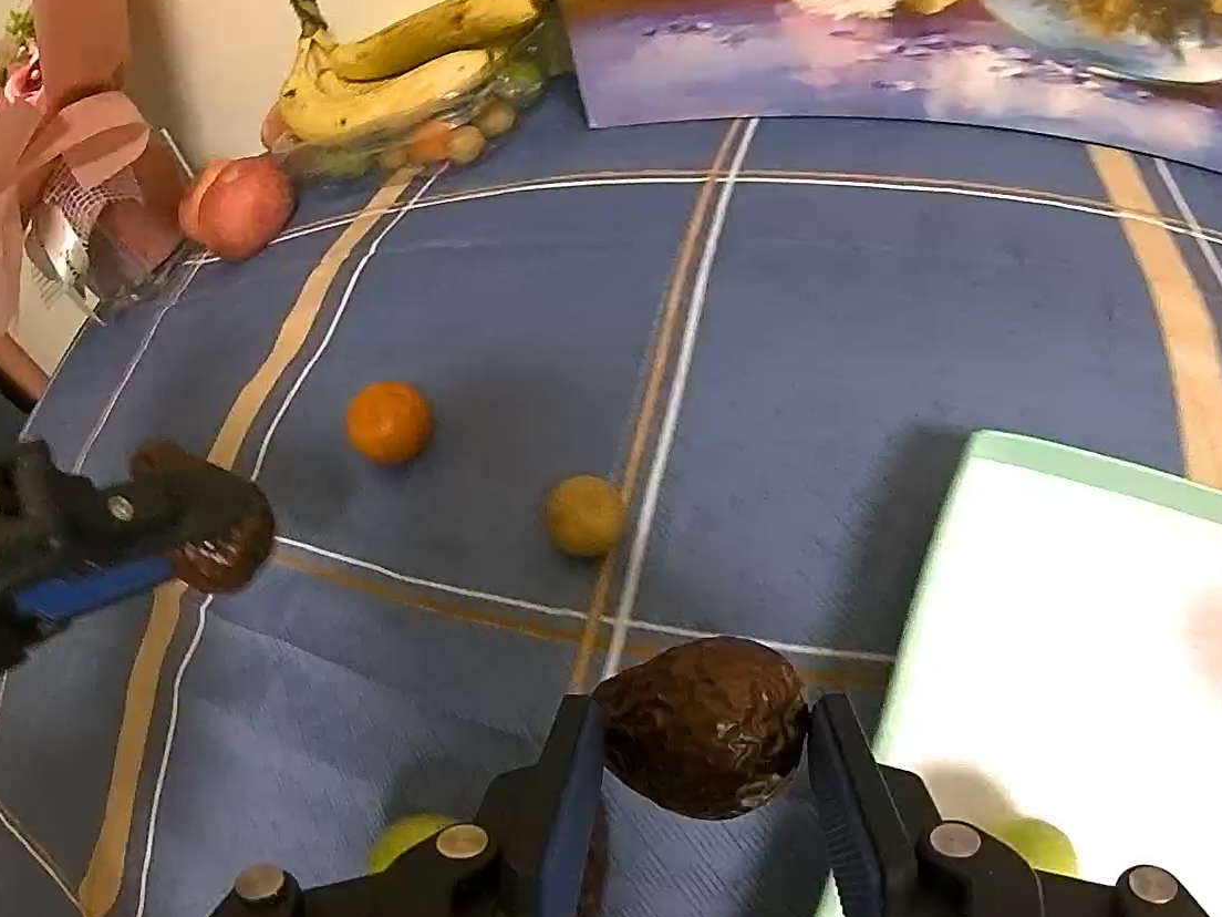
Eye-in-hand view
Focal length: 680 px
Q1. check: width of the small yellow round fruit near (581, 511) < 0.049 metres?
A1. Yes

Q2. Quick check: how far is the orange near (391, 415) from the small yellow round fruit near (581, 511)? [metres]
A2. 0.093 metres

